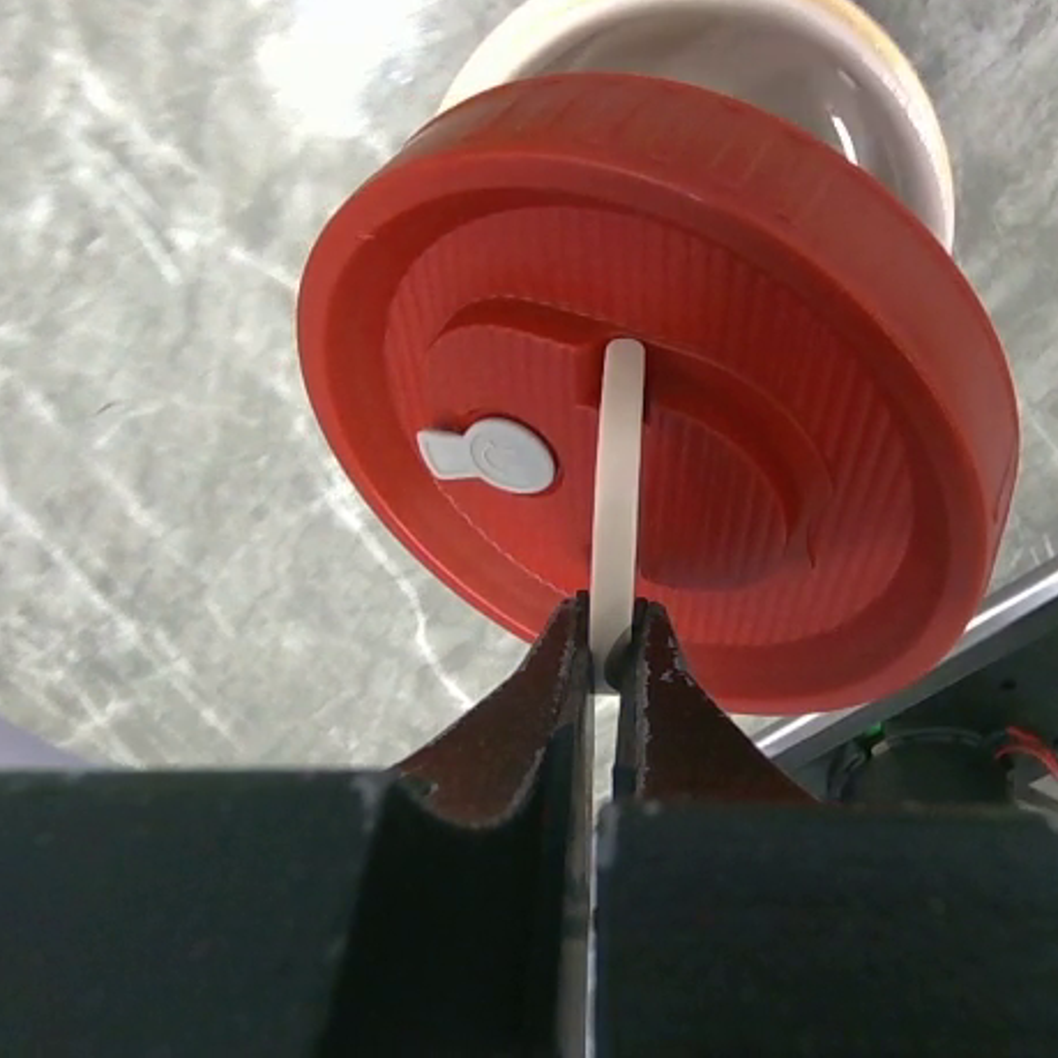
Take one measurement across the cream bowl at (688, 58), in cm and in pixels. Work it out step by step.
Real size ~ 8.4 cm
Opposite edges: (512, 12), (940, 126)
Size in the image = sqrt((940 - 512)**2 + (126 - 12)**2) = 443 px
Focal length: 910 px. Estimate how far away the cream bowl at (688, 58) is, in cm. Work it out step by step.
Depth = focal length * real size / size in the image = 910 * 8.4 / 443 = 17.3 cm
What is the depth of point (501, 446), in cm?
14.2
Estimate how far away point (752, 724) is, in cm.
34.8
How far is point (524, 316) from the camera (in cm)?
12.5
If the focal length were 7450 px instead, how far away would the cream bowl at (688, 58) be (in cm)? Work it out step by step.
Depth = focal length * real size / size in the image = 7450 * 8.4 / 443 = 141.3 cm
